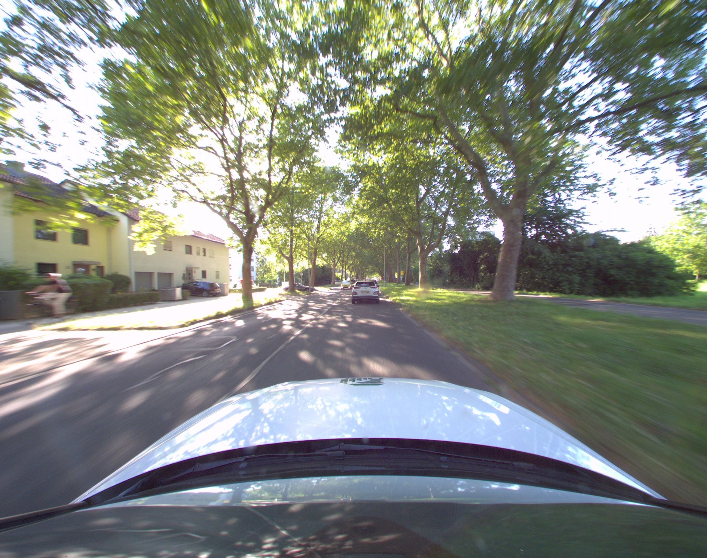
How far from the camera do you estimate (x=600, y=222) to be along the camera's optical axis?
21932mm

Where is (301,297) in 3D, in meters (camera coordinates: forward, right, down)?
(24.71, -5.31, 1.82)

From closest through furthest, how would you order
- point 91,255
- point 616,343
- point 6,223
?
point 616,343
point 6,223
point 91,255

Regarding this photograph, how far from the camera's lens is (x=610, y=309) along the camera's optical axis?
9.15 metres

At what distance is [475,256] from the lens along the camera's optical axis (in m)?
30.4

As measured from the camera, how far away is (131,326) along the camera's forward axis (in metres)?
8.73

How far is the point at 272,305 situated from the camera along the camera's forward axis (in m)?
16.4

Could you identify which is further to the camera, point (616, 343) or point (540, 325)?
point (540, 325)

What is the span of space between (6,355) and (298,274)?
59195 mm

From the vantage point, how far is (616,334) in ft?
17.3

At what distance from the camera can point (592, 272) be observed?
19750mm

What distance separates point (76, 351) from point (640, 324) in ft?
41.9

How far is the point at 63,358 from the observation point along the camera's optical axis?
17.6 feet

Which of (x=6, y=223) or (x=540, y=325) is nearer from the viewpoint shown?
(x=540, y=325)

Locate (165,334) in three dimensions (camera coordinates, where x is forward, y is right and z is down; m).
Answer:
(7.62, -5.56, 1.63)

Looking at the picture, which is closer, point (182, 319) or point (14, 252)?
point (182, 319)

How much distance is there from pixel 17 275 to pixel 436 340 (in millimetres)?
19725

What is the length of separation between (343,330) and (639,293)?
2029 centimetres

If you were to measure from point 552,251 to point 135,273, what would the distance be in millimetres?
35543

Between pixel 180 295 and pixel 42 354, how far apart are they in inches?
664

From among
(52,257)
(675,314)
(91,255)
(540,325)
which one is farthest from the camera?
(91,255)

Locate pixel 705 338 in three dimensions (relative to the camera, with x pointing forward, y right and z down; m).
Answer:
(4.67, 6.13, 1.06)

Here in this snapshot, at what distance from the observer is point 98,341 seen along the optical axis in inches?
275
